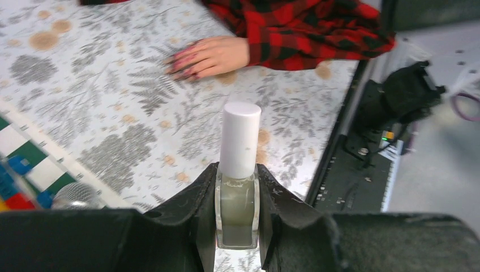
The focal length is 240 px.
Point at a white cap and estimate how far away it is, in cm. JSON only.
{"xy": [240, 139], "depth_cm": 9.9}
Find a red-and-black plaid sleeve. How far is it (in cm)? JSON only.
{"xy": [295, 29], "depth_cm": 50.2}
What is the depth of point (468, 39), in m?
0.585
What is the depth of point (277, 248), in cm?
6.3
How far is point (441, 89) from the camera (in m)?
0.358
